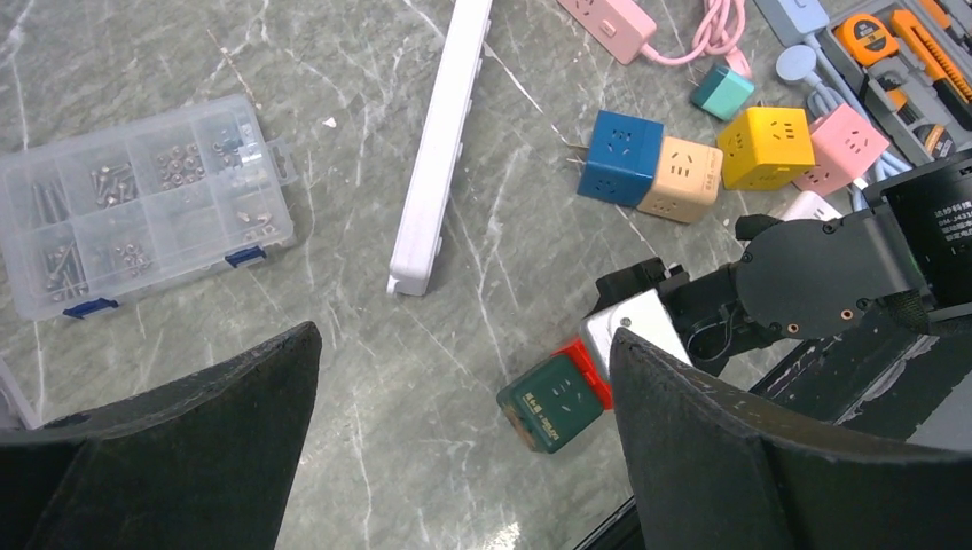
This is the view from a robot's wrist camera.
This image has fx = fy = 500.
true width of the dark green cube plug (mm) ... 63
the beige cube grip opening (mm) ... 55
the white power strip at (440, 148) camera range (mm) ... 389
